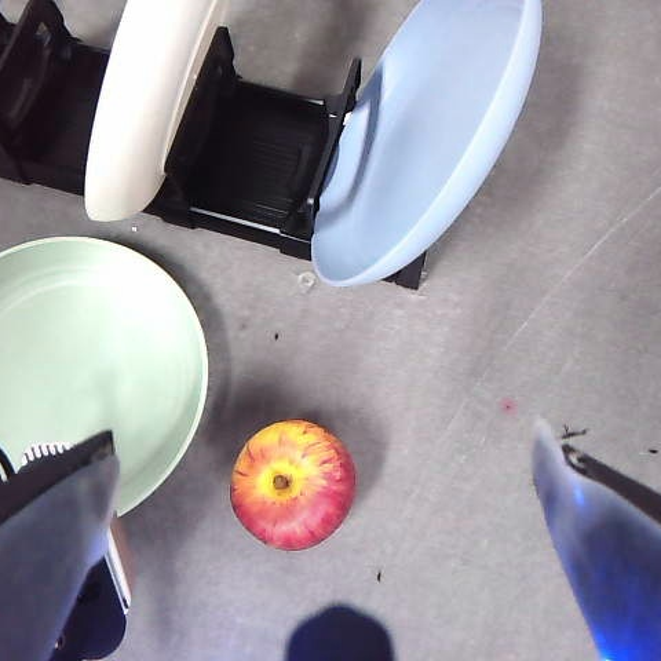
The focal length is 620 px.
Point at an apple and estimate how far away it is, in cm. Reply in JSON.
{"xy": [294, 482], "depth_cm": 33.7}
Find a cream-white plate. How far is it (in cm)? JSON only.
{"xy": [148, 103], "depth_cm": 28.7}
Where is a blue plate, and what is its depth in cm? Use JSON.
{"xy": [430, 131], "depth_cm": 36.8}
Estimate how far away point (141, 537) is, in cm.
39.3
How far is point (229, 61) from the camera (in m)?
0.423
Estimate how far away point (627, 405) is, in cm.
39.4
